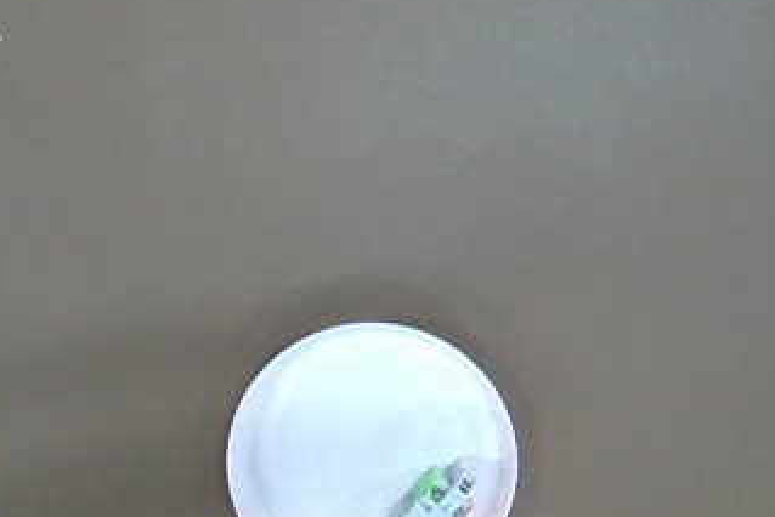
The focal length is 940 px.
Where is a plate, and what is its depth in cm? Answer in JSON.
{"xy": [363, 406], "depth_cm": 60.1}
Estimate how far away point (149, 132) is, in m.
0.591
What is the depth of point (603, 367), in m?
0.601
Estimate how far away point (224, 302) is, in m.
0.602
